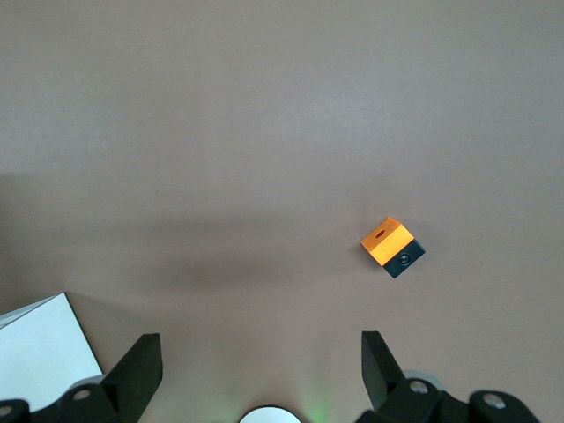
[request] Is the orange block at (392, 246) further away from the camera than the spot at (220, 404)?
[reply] No.
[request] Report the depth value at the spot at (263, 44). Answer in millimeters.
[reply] 584 millimeters.
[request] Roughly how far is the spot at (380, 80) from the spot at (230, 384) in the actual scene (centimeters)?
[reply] 65.6 centimeters.
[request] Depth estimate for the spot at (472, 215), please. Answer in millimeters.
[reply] 629 millimeters.
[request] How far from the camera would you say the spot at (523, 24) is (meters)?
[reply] 0.571 meters.
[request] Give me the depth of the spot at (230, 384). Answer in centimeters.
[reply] 69.9 centimeters.
